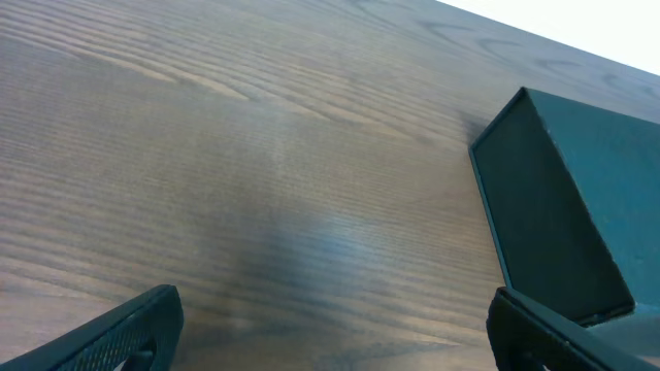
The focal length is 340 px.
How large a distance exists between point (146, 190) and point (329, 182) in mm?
129

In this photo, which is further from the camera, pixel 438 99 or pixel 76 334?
pixel 438 99

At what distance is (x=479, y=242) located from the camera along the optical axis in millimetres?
272

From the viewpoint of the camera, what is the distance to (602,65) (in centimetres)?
58.1

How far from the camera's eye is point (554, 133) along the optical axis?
0.24 m

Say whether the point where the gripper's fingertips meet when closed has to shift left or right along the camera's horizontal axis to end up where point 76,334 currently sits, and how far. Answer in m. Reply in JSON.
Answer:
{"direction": "left", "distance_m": 0.049}

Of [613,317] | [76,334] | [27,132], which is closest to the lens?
[76,334]

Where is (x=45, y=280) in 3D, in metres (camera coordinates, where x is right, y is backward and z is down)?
(-0.152, -0.176, 0.050)

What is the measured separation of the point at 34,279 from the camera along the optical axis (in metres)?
0.17

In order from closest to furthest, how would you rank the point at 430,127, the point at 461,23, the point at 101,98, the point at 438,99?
1. the point at 101,98
2. the point at 430,127
3. the point at 438,99
4. the point at 461,23

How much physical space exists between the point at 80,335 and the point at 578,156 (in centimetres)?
28.3

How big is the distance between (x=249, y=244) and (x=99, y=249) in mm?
84

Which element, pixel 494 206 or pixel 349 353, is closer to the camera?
pixel 349 353

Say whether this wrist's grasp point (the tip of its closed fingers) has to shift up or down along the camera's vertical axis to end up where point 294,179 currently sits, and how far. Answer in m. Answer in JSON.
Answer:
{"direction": "up", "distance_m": 0.038}

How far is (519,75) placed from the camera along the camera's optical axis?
18.38 inches

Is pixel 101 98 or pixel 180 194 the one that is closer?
pixel 180 194

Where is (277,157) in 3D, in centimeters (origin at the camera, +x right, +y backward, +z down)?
(-4.3, -26.6, -2.3)

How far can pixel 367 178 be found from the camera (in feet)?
0.91

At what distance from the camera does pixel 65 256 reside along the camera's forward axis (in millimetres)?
185

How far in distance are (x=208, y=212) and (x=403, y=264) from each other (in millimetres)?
140

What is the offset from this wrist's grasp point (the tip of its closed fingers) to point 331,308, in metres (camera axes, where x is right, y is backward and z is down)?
(0.000, -0.114, 0.043)

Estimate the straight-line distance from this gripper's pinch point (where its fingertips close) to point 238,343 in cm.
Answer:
11.5

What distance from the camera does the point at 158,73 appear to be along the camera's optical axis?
0.926 ft

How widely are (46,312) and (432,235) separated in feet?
0.80

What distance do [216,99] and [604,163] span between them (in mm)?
303

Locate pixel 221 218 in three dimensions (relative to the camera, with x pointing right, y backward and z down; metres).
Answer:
(-0.074, -0.223, 0.022)

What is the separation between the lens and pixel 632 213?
21.2cm
